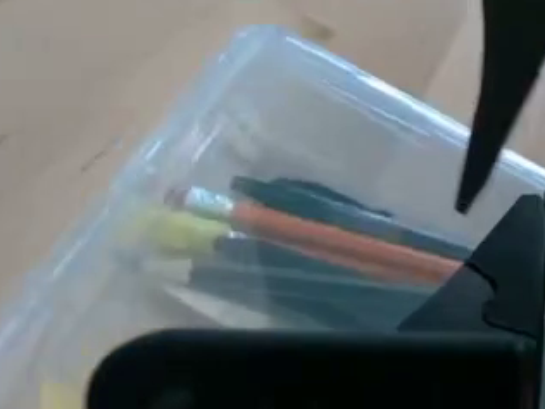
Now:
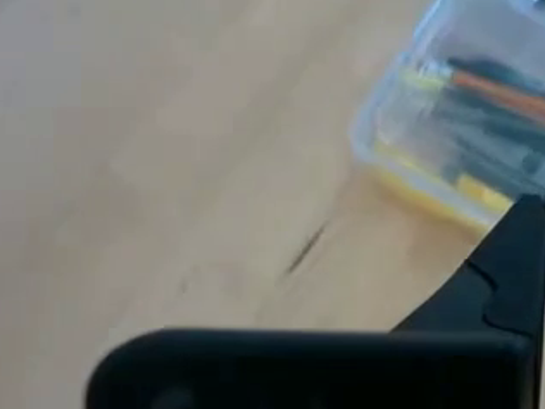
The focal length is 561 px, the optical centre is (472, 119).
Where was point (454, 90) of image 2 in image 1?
hidden
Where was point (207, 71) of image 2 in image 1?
out of view
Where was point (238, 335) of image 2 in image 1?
on the gripper
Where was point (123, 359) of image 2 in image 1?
on the gripper
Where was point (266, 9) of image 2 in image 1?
out of view
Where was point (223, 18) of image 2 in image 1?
out of view
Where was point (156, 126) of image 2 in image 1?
out of view
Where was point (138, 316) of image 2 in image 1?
out of view
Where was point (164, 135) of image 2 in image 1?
out of view
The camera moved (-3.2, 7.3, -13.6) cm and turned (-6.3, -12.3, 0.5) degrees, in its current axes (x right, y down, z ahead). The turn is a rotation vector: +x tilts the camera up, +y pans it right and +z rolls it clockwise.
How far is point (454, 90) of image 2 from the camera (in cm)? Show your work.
Match in image 1: hidden, so can't triangulate
Depth ≈ 31.7 cm
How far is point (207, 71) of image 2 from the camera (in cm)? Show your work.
Match in image 1: out of view, so can't triangulate
Depth ≈ 28.5 cm
